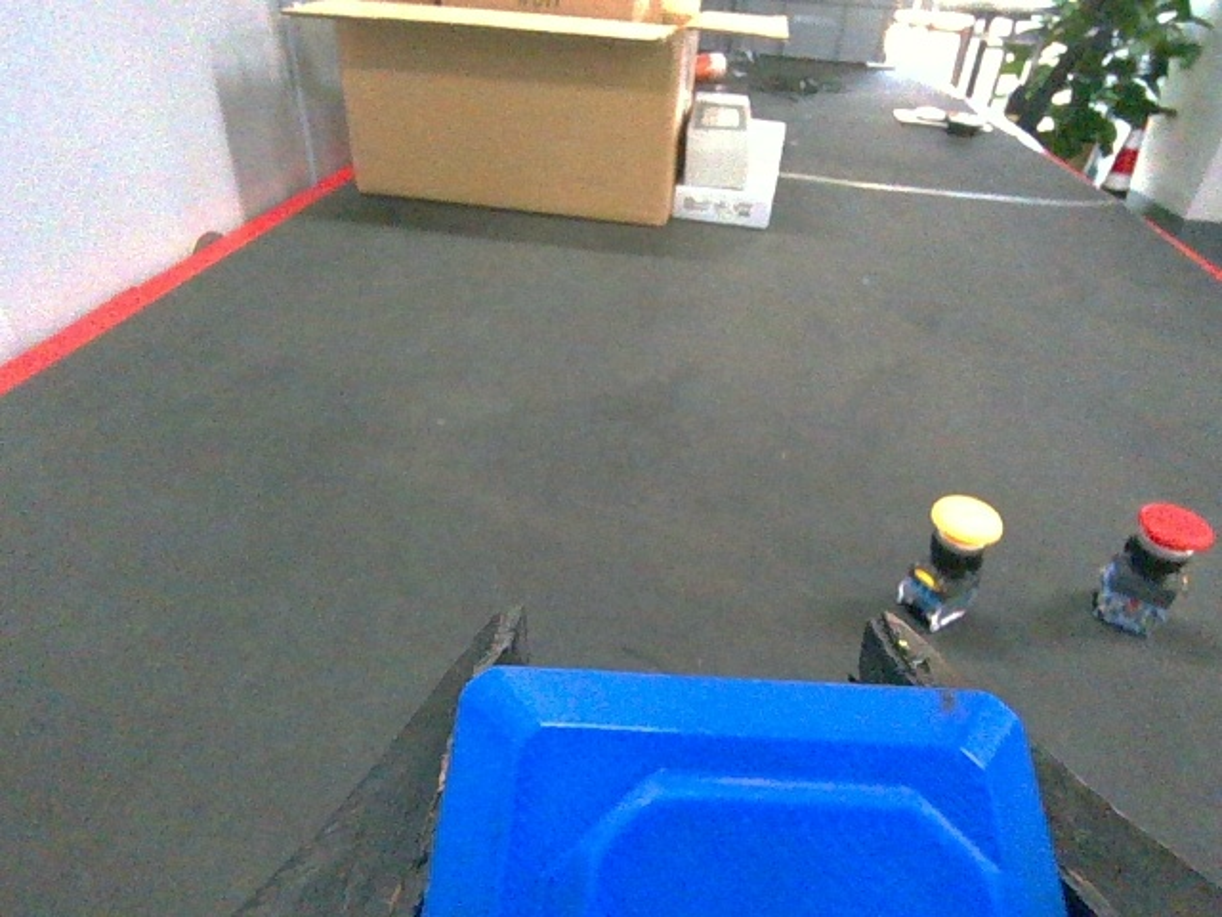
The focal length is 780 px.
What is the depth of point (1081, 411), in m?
0.734
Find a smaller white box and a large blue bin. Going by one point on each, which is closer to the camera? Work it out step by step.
Smaller white box: at (707, 205), depth ≈ 110.9 cm
Large blue bin: at (608, 793), depth ≈ 6.0 cm
Depths: 6.0 < 110.9
Closer to the camera: large blue bin
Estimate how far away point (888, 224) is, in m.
1.172
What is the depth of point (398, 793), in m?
0.065
